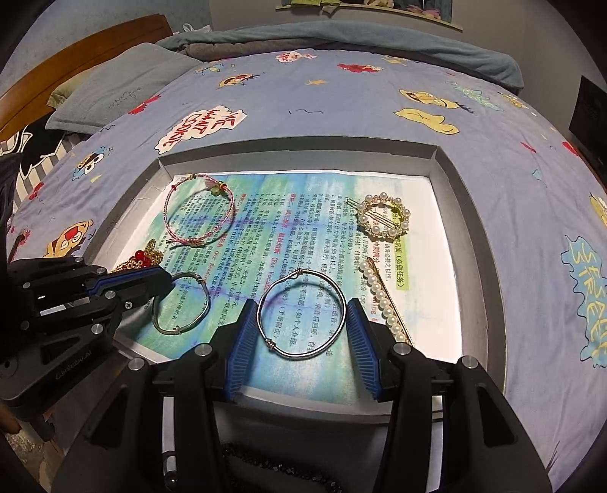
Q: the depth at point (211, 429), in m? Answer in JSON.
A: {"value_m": 0.045}
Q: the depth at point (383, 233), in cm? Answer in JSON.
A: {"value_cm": 15.6}
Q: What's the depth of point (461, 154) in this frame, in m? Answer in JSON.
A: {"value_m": 0.215}
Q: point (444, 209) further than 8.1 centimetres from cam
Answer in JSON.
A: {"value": true}
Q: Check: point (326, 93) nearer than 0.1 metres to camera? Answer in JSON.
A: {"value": false}
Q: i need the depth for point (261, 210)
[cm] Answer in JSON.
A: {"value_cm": 18.6}
